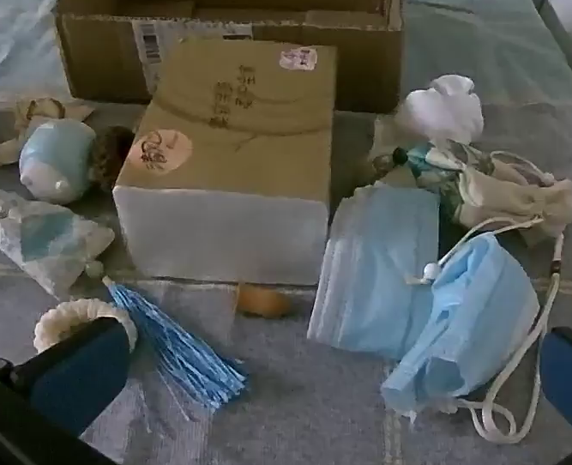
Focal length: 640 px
- What's the distance to pixel (90,311) from the camera position? Use mm. Leave out the unit.
= 286
- Along the camera's depth axis, how much farther is pixel (28,304) than pixel (466,455)? Use mm. Leave out the unit.
= 60
- 500 mm: is pixel (177,292) farther than that from the camera?
= No.
- Which is the far one, pixel (359,66) or pixel (218,436)?
= pixel (359,66)
- If I'm looking through this camera, how far away is pixel (449,39)? Use mm. Leave out the unit.
= 459
- In three-dimensional space, how far apart are pixel (466,455) and pixel (218,436)? Use mm. Leave out the unit.
= 102
